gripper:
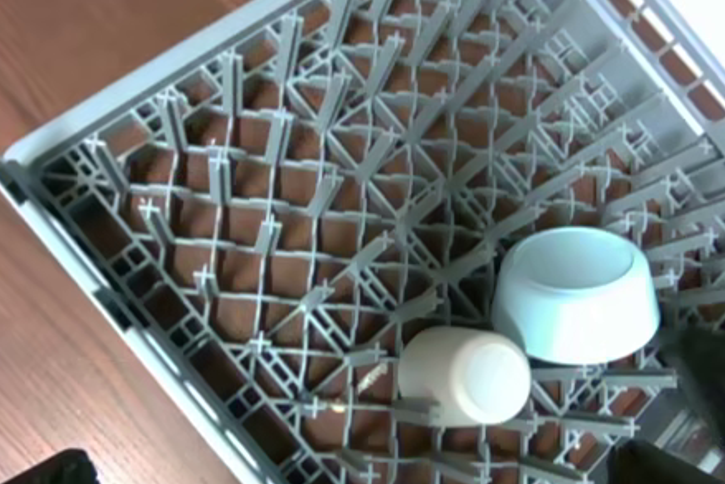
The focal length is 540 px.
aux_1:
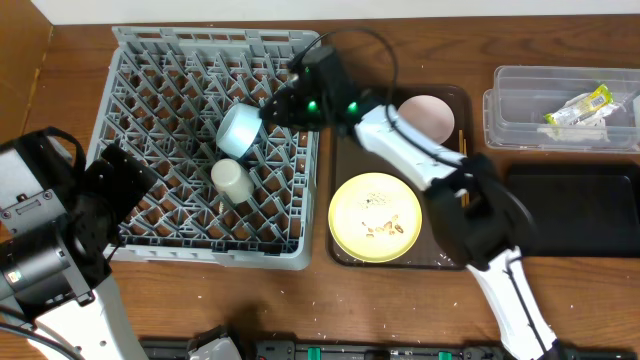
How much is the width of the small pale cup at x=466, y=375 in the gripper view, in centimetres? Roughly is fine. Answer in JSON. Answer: {"estimate_cm": 7}
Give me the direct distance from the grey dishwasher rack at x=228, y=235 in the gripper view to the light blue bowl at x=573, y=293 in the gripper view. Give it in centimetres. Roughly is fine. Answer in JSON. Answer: {"estimate_cm": 26}
